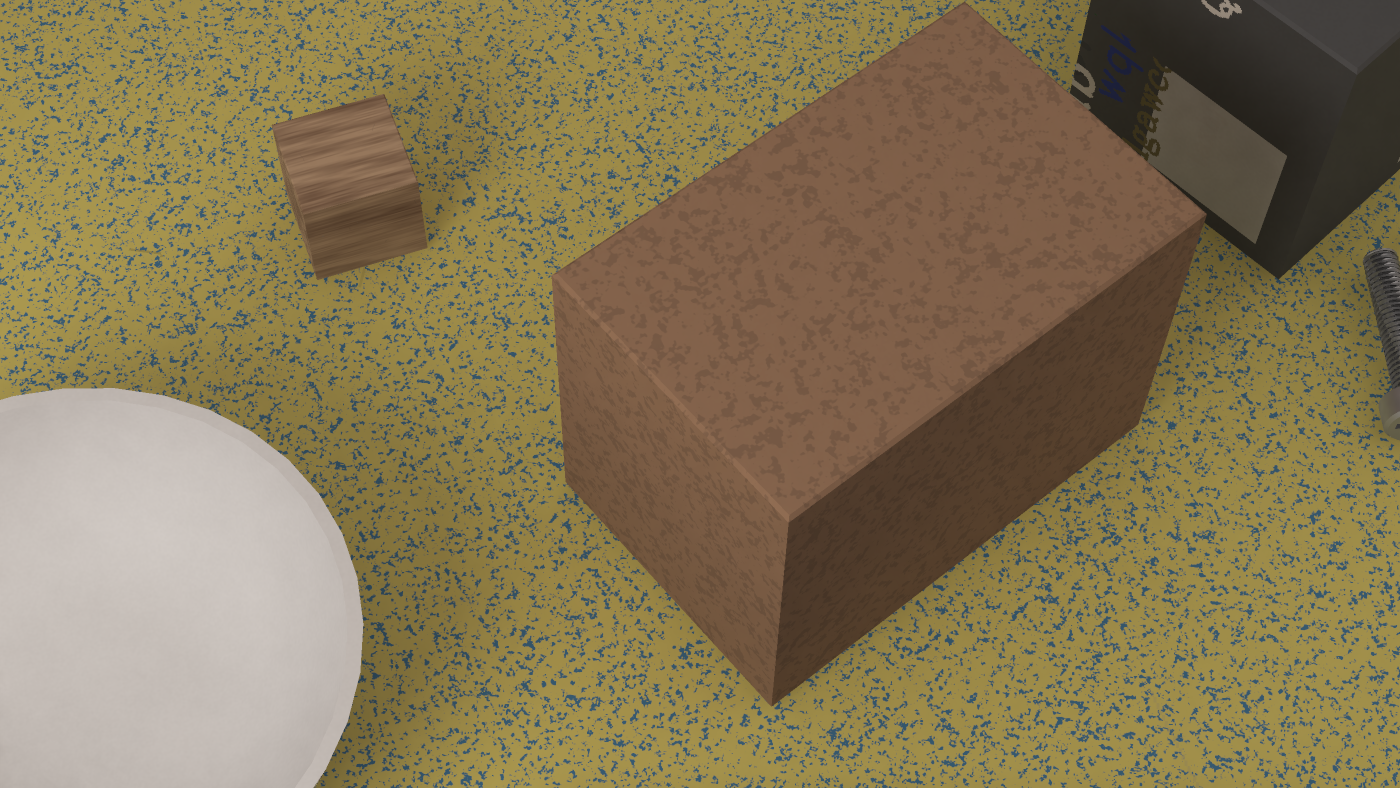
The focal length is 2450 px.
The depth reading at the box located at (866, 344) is 45 centimetres.
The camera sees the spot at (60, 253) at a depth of 56 centimetres.
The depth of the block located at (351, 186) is 54 centimetres.
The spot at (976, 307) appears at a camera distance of 46 centimetres.
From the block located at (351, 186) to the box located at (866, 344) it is 14 centimetres.
